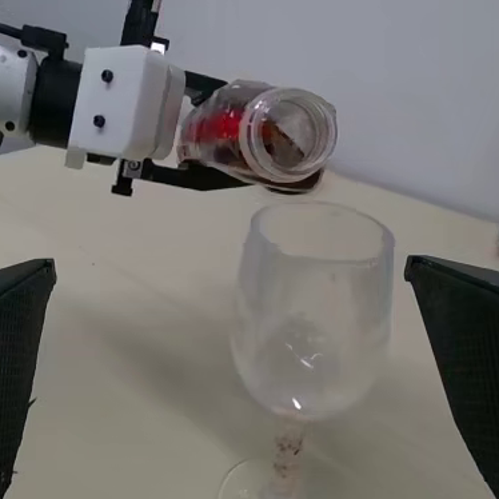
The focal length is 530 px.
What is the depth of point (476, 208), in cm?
63.1
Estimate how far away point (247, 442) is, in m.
0.325
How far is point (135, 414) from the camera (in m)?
0.344
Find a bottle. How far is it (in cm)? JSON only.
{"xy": [267, 135], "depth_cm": 21.1}
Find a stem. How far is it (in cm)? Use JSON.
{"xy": [279, 495], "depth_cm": 29.3}
